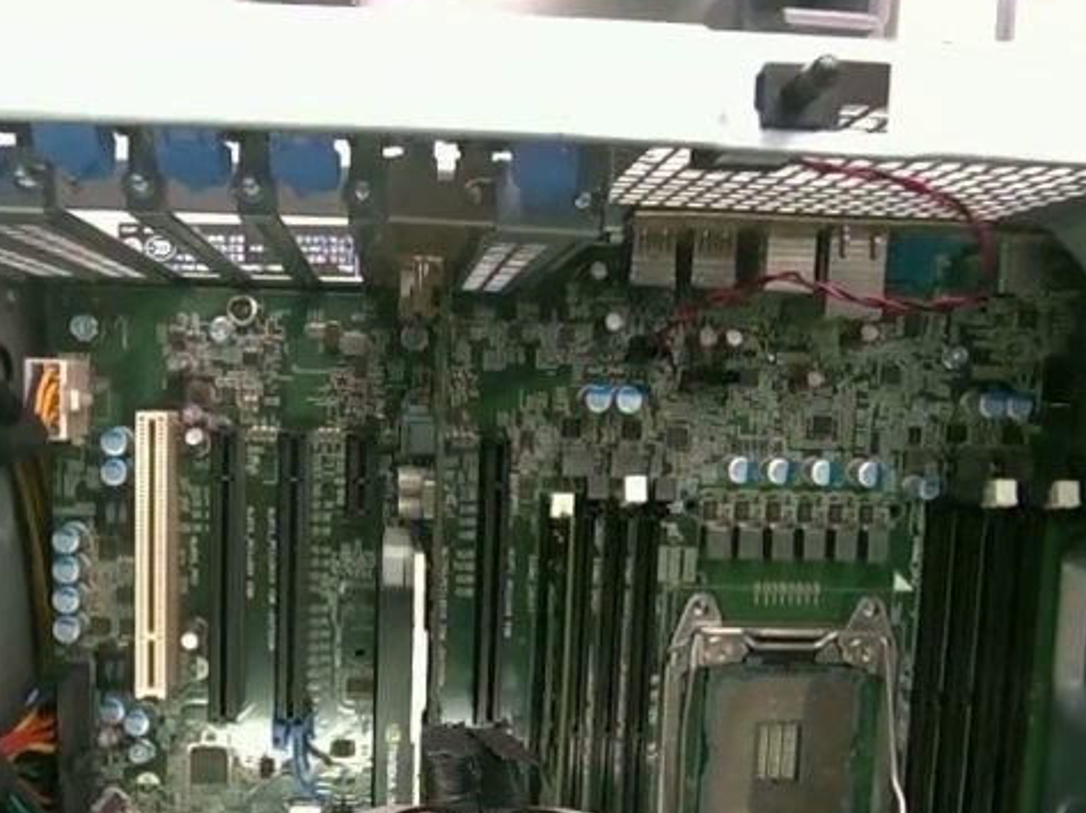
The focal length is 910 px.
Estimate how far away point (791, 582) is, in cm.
28.7
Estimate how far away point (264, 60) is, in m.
0.123
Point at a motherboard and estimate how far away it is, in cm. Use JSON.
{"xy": [583, 518], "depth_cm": 27.8}
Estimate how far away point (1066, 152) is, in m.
0.129
